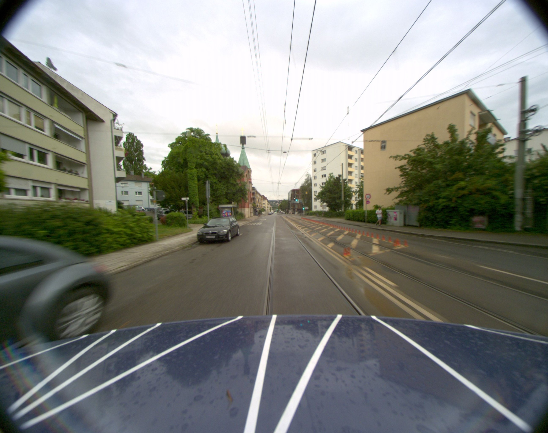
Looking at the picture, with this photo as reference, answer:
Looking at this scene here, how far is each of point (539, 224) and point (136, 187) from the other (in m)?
75.5

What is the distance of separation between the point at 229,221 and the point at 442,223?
15744 mm

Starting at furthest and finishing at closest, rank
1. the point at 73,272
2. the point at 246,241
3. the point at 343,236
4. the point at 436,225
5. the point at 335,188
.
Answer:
the point at 335,188
the point at 436,225
the point at 343,236
the point at 246,241
the point at 73,272

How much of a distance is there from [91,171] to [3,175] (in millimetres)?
21125

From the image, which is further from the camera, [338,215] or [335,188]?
[335,188]

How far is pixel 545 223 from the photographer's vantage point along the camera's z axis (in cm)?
1109

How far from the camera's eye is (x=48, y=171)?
16.2 m

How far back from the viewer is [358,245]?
30.4ft

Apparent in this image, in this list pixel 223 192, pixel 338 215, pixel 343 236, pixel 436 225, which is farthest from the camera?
pixel 338 215

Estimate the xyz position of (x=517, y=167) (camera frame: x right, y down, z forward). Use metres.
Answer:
(14.67, -3.07, 11.63)

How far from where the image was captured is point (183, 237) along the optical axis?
43.6ft

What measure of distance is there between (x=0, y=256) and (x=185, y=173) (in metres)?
27.4

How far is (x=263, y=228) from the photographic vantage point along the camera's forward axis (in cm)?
1946

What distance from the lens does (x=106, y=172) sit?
954 inches

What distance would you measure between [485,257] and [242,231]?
1478cm

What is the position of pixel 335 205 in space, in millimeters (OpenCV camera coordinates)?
(12535, -2627, 39709)

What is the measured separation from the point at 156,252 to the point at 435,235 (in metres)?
16.3

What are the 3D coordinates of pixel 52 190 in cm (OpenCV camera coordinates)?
(-1935, -245, 1671)

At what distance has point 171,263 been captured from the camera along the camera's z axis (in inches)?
274

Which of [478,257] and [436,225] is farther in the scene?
[436,225]

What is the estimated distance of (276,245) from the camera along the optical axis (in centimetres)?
976

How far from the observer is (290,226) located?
19.8 m

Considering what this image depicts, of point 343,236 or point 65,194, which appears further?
point 65,194
